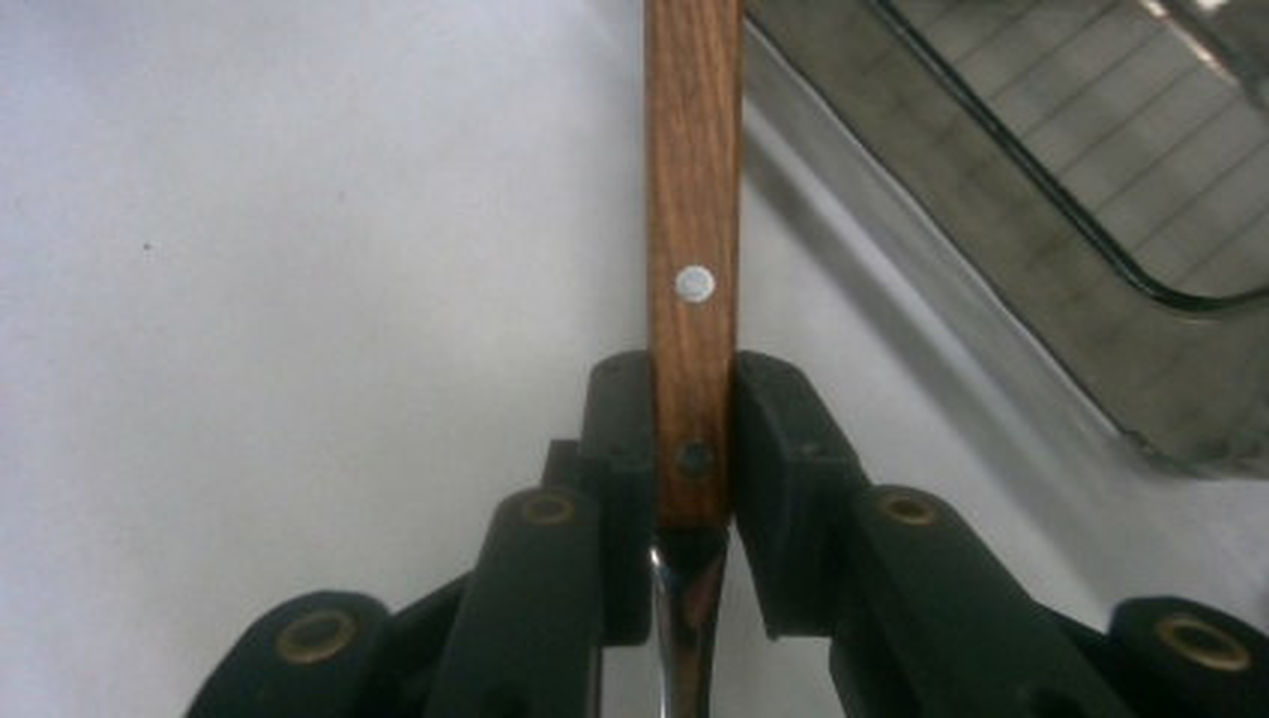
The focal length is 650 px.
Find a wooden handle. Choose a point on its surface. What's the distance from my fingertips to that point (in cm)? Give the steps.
Where the fingertips would meet: at (684, 409), depth ≈ 11.2 cm
Wooden handle: at (701, 82), depth ≈ 8.6 cm
Forward = object depth − fingertip depth = 8.6 − 11.2 = -2.6 cm
Right of the fingertips ≈ 0.0 cm
Down from the fingertips ≈ -4.5 cm
Total distance = √(forward² + right² + down²) = √((-2.6)² + 0.0² + (-4.5)²) = 5.2 cm
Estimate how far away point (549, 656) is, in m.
0.049
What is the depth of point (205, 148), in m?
0.134
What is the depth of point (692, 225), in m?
0.086
